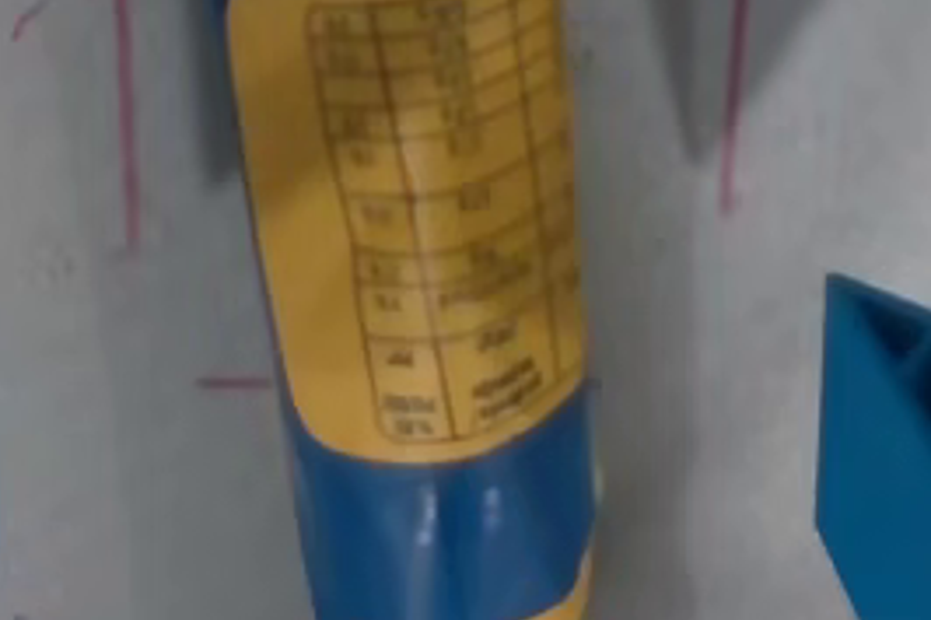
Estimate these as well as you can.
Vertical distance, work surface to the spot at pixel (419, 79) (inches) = 1.4
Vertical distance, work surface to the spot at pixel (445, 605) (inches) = 1.3
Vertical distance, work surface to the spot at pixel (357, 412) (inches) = 1.3
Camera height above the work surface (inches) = 8.5
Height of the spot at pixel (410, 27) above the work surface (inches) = 1.4
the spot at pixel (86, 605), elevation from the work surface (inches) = 0.0
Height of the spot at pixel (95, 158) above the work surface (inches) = 0.0
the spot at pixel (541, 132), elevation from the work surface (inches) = 1.2
